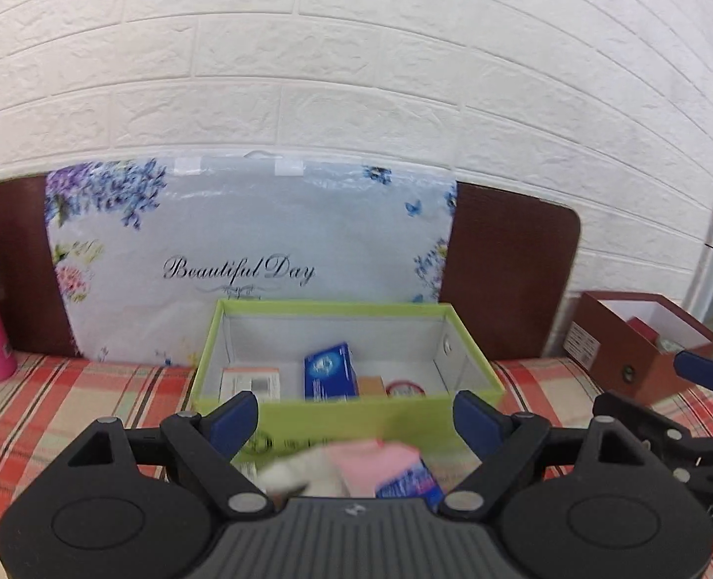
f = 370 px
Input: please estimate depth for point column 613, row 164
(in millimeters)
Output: 435 mm
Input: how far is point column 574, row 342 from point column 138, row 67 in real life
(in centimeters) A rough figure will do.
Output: 71 cm
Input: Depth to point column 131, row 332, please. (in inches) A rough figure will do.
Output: 16 in
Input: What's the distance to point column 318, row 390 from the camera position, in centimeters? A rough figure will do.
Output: 39 cm
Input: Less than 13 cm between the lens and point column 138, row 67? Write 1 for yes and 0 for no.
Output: 0
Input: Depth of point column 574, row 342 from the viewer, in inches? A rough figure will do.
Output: 20 in
